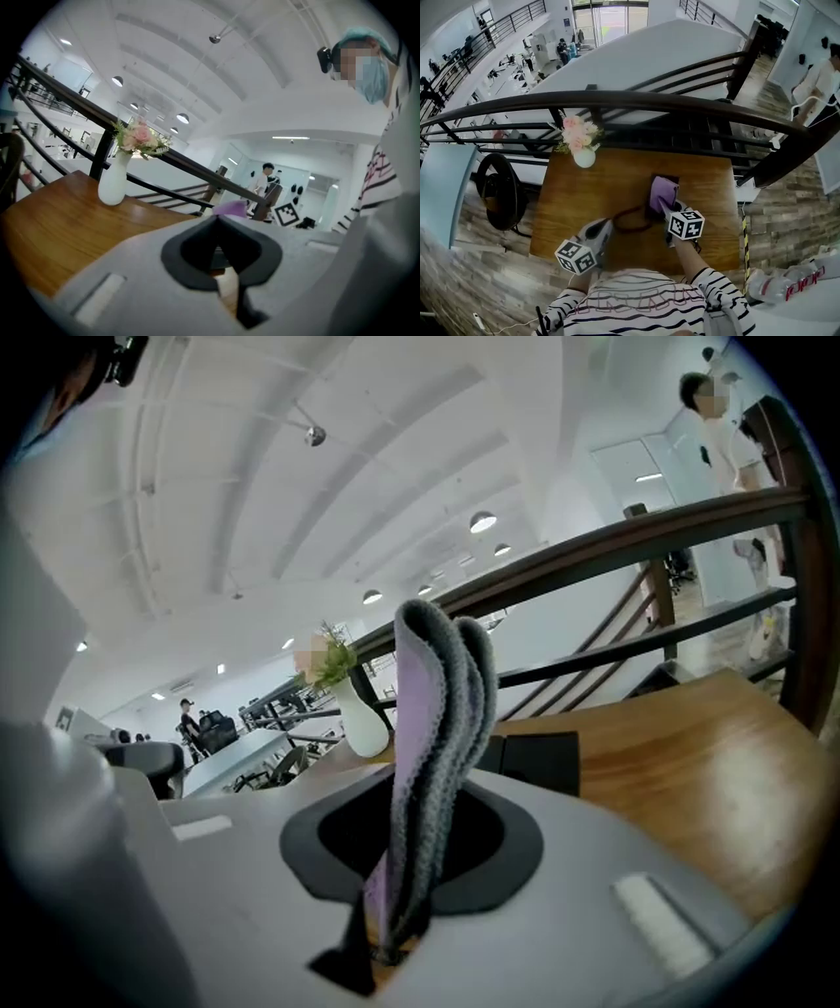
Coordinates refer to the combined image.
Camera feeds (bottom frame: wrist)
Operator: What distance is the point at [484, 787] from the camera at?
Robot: About 7.4 centimeters.
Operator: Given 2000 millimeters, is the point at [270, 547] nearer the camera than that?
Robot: no
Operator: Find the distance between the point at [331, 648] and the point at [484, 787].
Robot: Around 37.4 centimeters, point to point.
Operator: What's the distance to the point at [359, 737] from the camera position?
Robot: Approximately 46.7 centimeters.
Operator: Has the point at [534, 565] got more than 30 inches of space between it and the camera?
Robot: no
